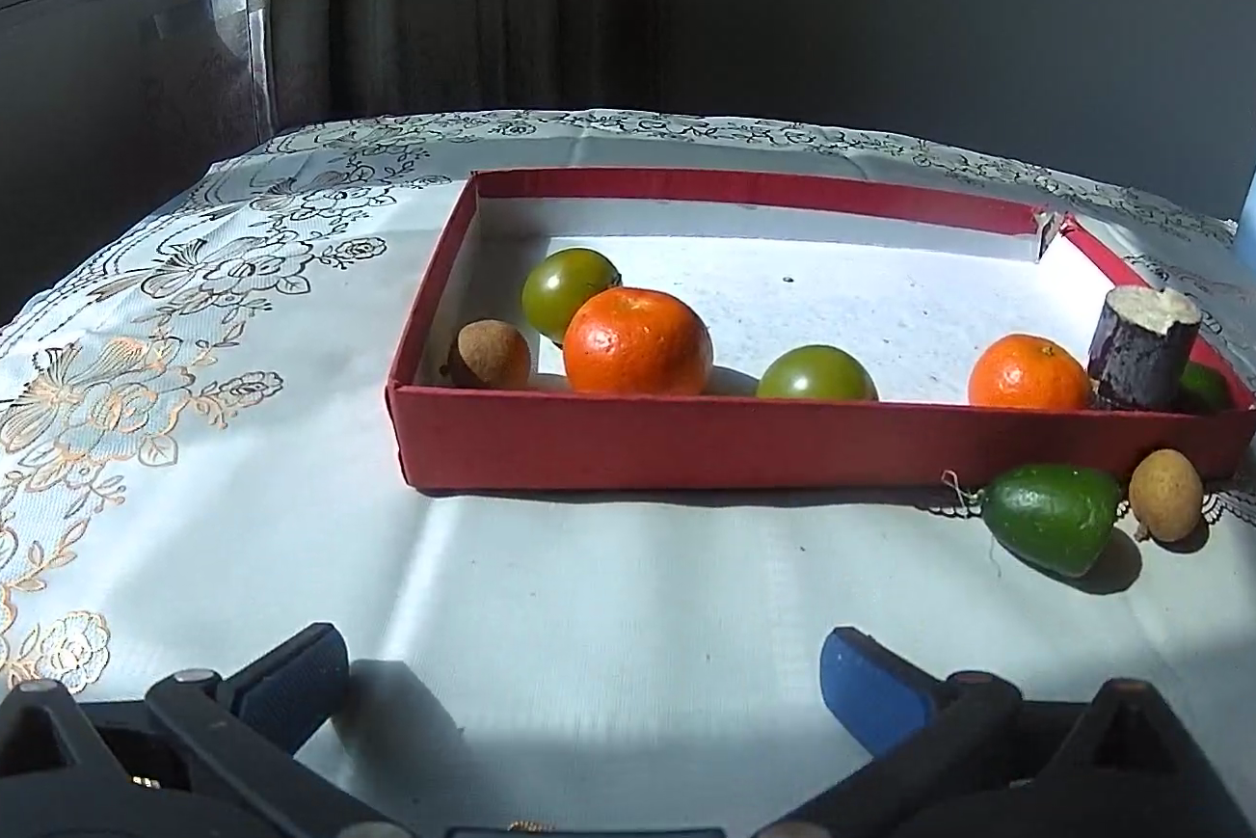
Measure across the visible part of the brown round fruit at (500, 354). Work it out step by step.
Actual span ≈ 2.4 cm
Endpoints: (449, 353), (530, 355)
Span in the image = √((530 - 449)² + (355 - 353)²) = 81 px
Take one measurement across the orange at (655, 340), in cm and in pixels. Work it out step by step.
Actual span ≈ 4.2 cm
Endpoints: (564, 339), (710, 342)
Span in the image = √((710 - 564)² + (342 - 339)²) = 146 px
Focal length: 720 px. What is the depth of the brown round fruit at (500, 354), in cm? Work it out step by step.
Depth = focal length · actual span / span in the image = 720 · 2.4 / 81 = 21.3 cm
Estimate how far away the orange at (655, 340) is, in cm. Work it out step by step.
Depth = focal length · actual span / span in the image = 720 · 4.2 / 146 = 20.7 cm
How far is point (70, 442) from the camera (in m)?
0.211
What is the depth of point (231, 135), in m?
0.590
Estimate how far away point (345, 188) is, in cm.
40.6
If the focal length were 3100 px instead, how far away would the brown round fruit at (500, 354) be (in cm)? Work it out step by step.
Depth = focal length · actual span / span in the image = 3100 · 2.4 / 81 = 91.9 cm
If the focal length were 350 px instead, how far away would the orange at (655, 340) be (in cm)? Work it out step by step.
Depth = focal length · actual span / span in the image = 350 · 4.2 / 146 = 10.1 cm
